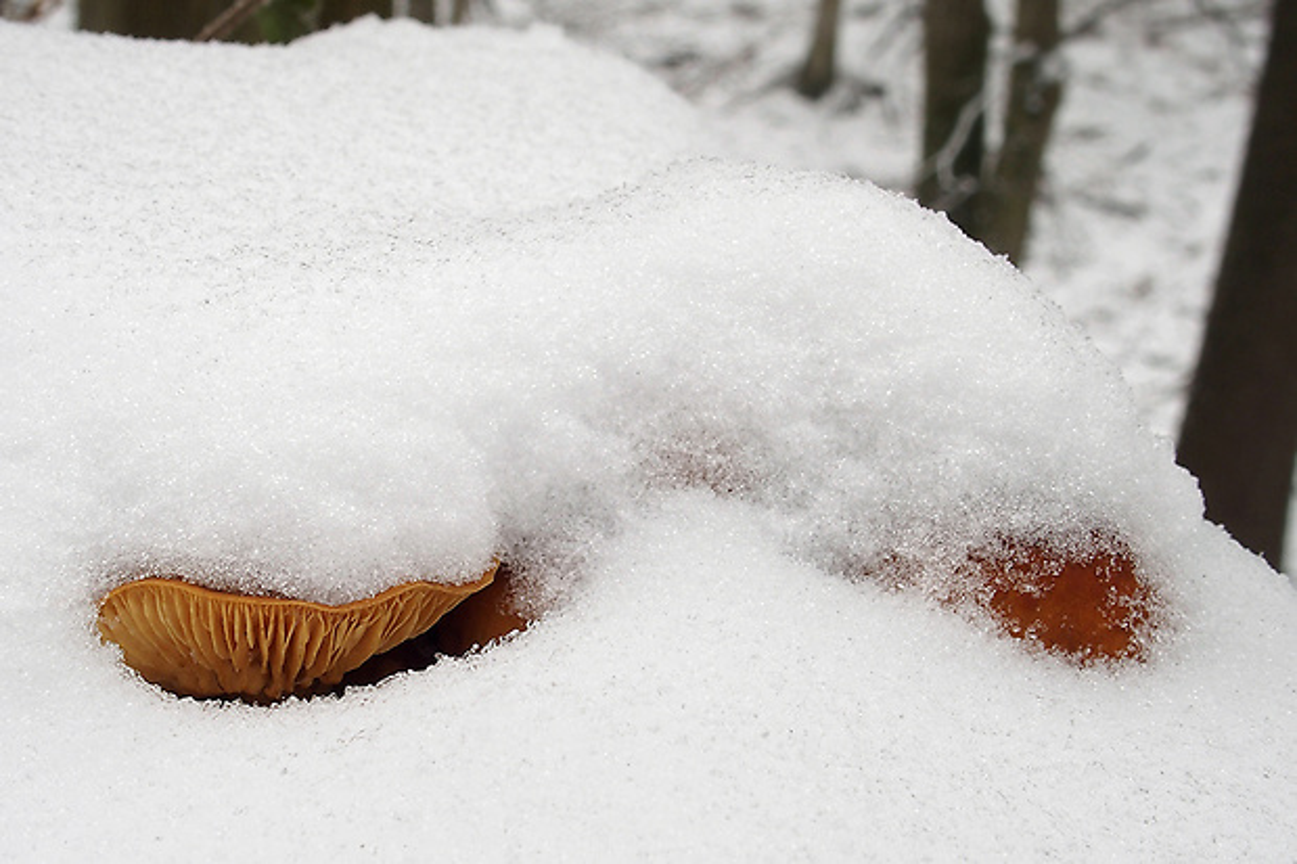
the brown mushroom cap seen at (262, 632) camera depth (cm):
19
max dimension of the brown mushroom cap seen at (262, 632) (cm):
5
